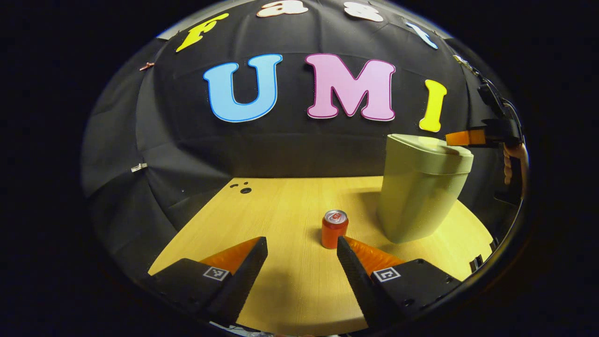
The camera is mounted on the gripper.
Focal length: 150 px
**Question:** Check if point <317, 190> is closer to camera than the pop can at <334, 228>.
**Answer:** No.

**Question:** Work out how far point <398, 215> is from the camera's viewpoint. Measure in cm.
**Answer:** About 28.4 cm.

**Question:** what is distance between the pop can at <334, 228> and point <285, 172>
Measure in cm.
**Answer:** About 44.0 cm.

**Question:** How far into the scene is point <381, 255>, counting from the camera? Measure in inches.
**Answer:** About 3.7 in.

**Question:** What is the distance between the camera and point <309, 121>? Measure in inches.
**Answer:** About 21.2 in.

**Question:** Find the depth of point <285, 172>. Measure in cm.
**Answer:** About 68.7 cm.

